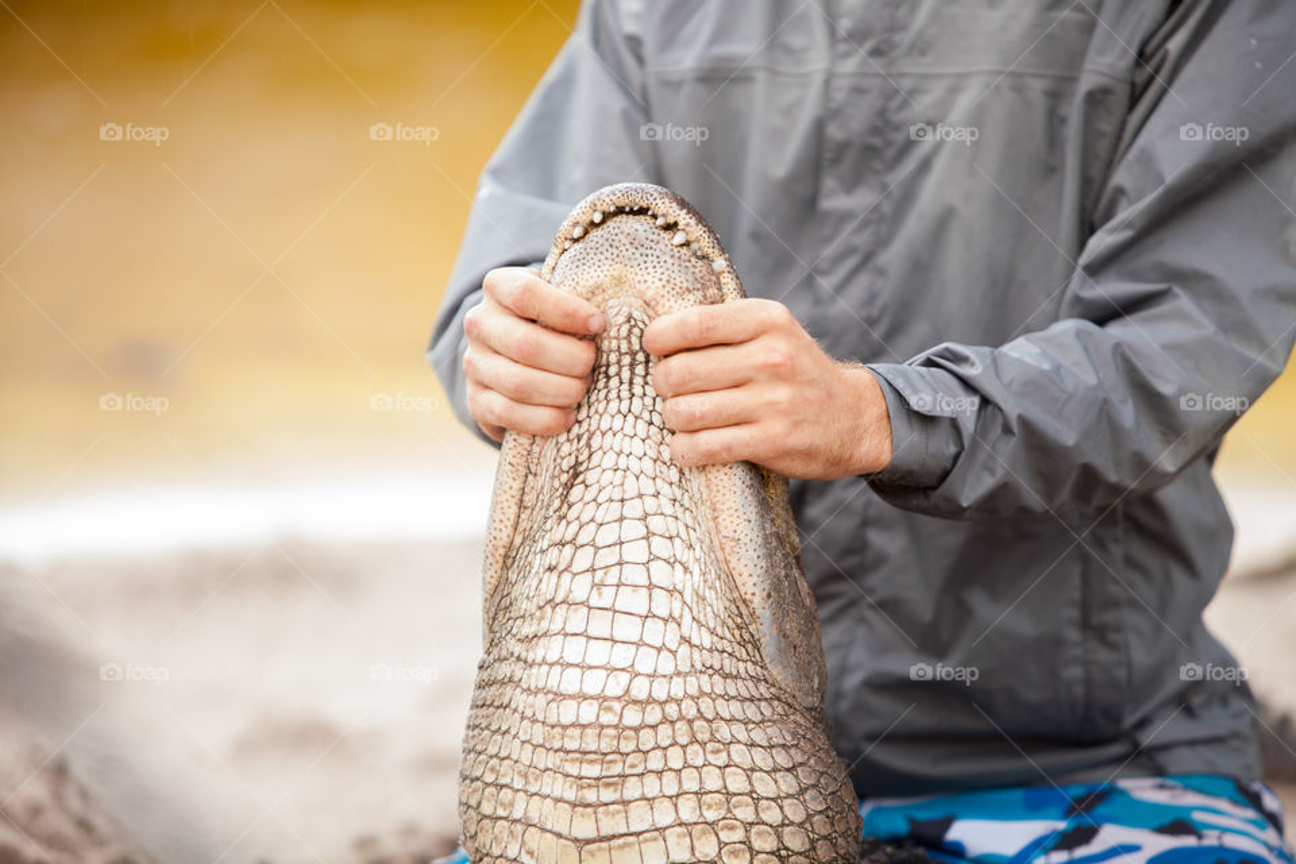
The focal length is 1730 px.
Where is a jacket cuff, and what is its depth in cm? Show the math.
Pixel: (918, 427)
Edge pixels: (914, 366), (922, 488)
Span in the image = √((922 - 914)² + (488 - 366)²) = 122 px
True span ≈ 7.5 cm
Depth = focal length · true span / span in the image = 1730 · 7.5 / 122 = 106.4 cm
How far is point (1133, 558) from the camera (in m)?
1.257
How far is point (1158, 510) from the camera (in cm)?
125.2
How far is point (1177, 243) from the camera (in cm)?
114.8
